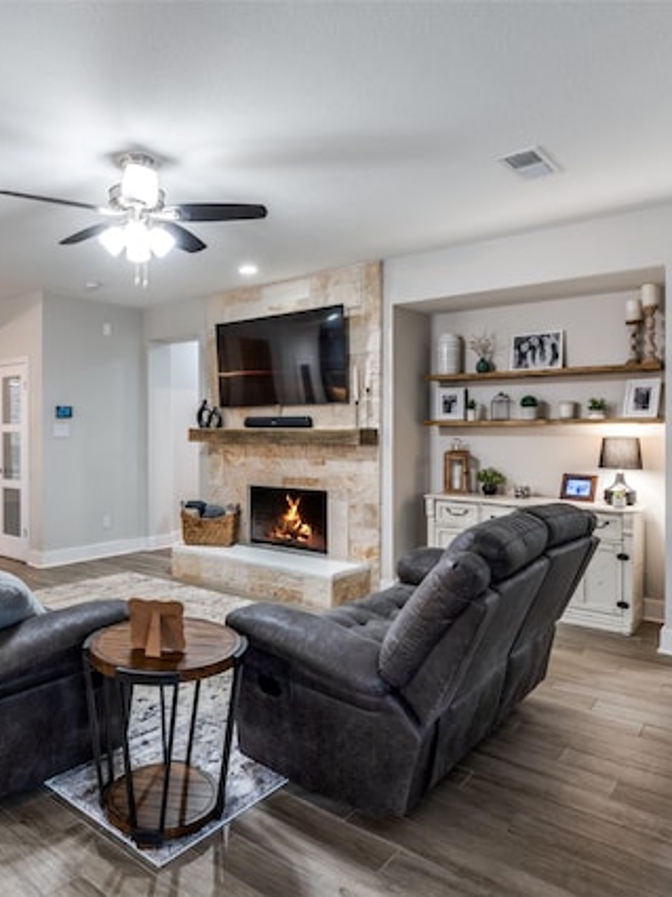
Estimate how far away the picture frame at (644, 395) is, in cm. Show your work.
Opposite edges: (641, 378), (641, 418)
Actual span ≈ 28.0 cm
Span in pixels = 418 − 378 = 40 px
Focal length ≈ 640 px
Depth = focal length × actual span / span in pixels = 640 × 28.0 / 40 = 448.0 cm
